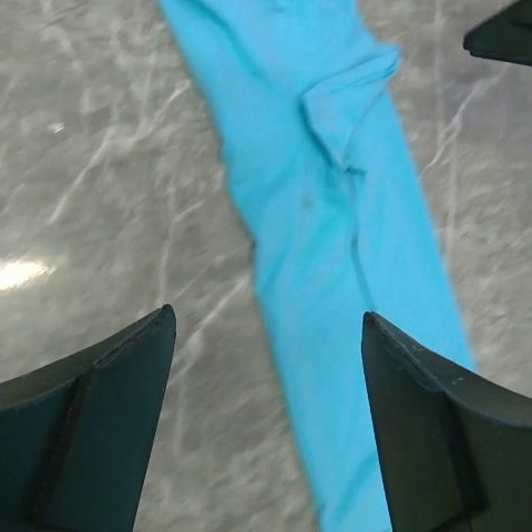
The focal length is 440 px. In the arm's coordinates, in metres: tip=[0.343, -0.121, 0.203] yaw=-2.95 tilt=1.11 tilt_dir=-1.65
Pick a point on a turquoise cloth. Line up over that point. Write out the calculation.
Turquoise cloth: at (292, 74)
Going straight down, the gripper lands at: (155, 328)
Gap right in the image ≈ 0.100 m
Gap up in the image ≈ 0.222 m
Image right, in the arm's axes = (cos(yaw), sin(yaw)) = (cos(-2.95), sin(-2.95)) = (-0.982, -0.190)
Image up, in the arm's axes = (-sin(yaw), cos(yaw)) = (0.190, -0.982)
Move = gap right · image right + gap up · image up = 0.100 · (-0.982, -0.190) + 0.222 · (0.190, -0.982) = (-0.056, -0.237) m
Goal = tip + move = (0.343, -0.121) + (-0.056, -0.237) = (0.287, -0.358) m
Length of the move = √((-0.056)² + (-0.237)²) = 0.244 m
Lined up already (within 0.02 m)? 0.244 ≥ 0.02, so no
